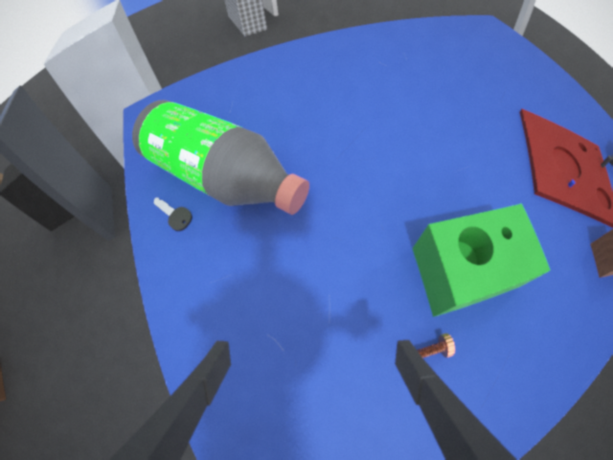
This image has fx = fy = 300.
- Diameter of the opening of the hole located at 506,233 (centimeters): 1
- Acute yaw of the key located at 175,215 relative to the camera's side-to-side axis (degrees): 35
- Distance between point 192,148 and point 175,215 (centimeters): 8
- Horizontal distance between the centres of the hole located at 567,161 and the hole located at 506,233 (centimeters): 21
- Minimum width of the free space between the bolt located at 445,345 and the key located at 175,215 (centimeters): 22
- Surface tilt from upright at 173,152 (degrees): 42
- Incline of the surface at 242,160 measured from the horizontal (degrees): 31
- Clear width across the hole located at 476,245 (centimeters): 3
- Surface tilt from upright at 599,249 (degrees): 0
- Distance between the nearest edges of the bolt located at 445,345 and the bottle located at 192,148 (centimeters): 14
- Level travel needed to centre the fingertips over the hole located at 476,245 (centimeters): 14
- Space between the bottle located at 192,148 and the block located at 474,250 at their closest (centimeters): 10
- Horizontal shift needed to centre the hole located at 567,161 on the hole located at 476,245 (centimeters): 24
